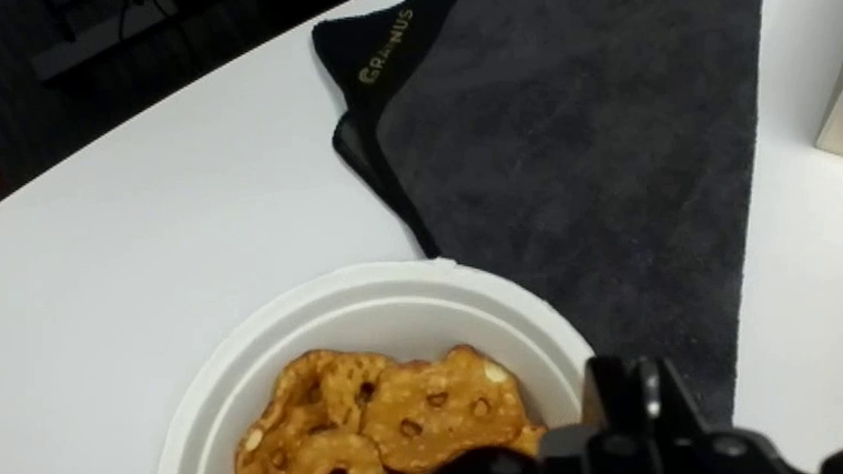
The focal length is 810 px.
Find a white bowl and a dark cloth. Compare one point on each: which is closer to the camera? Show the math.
White bowl: at (407, 309), depth ≈ 29.7 cm
Dark cloth: at (545, 131), depth ≈ 37.2 cm
Depths: 29.7 < 37.2
Closer: white bowl
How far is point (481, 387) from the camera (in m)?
0.296
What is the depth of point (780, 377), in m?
0.325
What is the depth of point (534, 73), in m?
0.384
